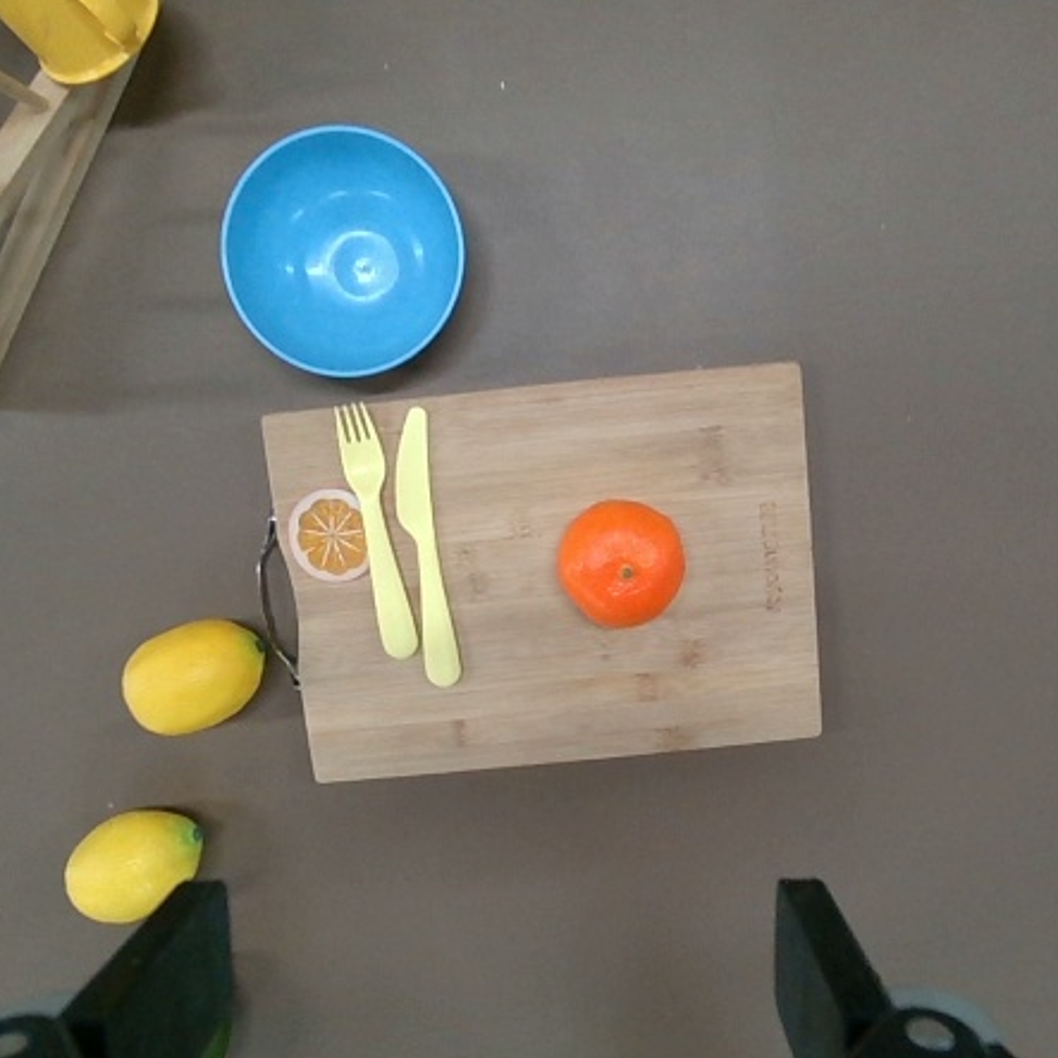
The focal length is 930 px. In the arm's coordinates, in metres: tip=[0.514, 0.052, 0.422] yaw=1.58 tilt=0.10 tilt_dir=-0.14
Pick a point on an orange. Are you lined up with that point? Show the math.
Orange: pixel (325, 533)
Going straight down, the gripper lands at: (557, 528)
Error right in the image ≈ -0.142 m
Error up in the image ≈ 0.000 m
Image right, in the arm's axes = (cos(yaw), sin(yaw)) = (cos(1.58), sin(1.58)) = (-0.009, 1.000)
Image up, in the arm's axes = (-sin(yaw), cos(yaw)) = (-1.000, -0.009)
Move = error right × image right + error up × image up = -0.142 × (-0.009, 1.000) + 0.000 × (-1.000, -0.009) = (0.001, -0.142) m
Target = tip + move = (0.514, 0.052) + (0.001, -0.142) = (0.515, -0.090) m
Length of the move = √(0.001² + (-0.142)²) = 0.142 m
Lined up (within 0.02 m)? 0.142 ≥ 0.02, so no
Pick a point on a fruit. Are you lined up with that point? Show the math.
Fruit: pixel (622, 550)
Going straight down, the gripper lands at: (557, 528)
Error right in the image ≈ 0.038 m
Error up in the image ≈ -0.005 m
Image right, in the arm's axes = (cos(yaw), sin(yaw)) = (cos(1.58), sin(1.58)) = (-0.009, 1.000)
Image up, in the arm's axes = (-sin(yaw), cos(yaw)) = (-1.000, -0.009)
Move = error right × image right + error up × image up = 0.038 × (-0.009, 1.000) + (-0.005) × (-1.000, -0.009) = (0.005, 0.038) m
Target = tip + move = (0.514, 0.052) + (0.005, 0.038) = (0.519, 0.090) m
Length of the move = √(0.005² + 0.038²) = 0.038 m
Lined up (within 0.02 m)? 0.038 ≥ 0.02, so no
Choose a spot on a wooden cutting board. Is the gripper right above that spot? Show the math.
Wooden cutting board: pixel (708, 445)
Going straight down, the gripper lands at: (557, 528)
Error right in the image ≈ 0.094 m
Error up in the image ≈ 0.048 m
Image right, in the arm's axes = (cos(yaw), sin(yaw)) = (cos(1.58), sin(1.58)) = (-0.009, 1.000)
Image up, in the arm's axes = (-sin(yaw), cos(yaw)) = (-1.000, -0.009)
Move = error right × image right + error up × image up = 0.094 × (-0.009, 1.000) + 0.048 × (-1.000, -0.009) = (-0.049, 0.094) m
Target = tip + move = (0.514, 0.052) + (-0.049, 0.094) = (0.465, 0.146) m
Length of the move = √((-0.049)² + 0.094²) = 0.106 m
Lined up (within 0.02 m)? 0.106 ≥ 0.02, so no
